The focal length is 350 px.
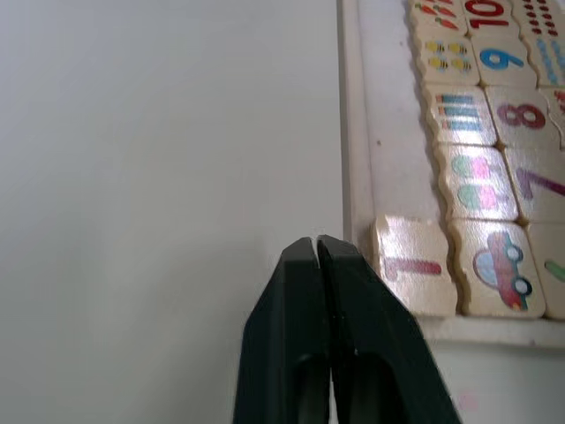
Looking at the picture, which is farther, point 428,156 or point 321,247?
point 428,156

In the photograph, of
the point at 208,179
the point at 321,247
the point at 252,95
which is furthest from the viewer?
the point at 252,95

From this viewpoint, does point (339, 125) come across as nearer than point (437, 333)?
No

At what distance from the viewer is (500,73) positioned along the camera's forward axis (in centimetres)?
16.9

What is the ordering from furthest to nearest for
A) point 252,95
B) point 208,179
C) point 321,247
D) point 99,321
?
point 252,95, point 208,179, point 99,321, point 321,247

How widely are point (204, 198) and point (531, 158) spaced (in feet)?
0.46

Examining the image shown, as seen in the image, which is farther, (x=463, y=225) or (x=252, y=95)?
(x=252, y=95)

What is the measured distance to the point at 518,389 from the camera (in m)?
0.11

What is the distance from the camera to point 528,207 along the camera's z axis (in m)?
0.14

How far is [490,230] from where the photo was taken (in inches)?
5.16

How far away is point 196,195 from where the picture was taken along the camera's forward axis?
0.14m

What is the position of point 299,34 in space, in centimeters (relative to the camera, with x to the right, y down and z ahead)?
(0.9, -9.5, 18.5)

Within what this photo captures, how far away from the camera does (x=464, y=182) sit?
141 mm

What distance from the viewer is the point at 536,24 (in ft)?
0.61

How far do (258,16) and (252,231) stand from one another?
0.13 metres

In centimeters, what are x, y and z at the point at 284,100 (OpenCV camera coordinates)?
(0.1, -5.3, 16.4)

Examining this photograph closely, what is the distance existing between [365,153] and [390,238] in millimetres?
40

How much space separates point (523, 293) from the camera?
0.12m

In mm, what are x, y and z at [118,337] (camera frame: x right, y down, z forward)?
(-55, 42, 115)

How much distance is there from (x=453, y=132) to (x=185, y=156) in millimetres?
117

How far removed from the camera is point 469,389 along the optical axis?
112 mm

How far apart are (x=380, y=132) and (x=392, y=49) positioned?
2.23 inches

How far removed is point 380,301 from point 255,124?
0.359ft
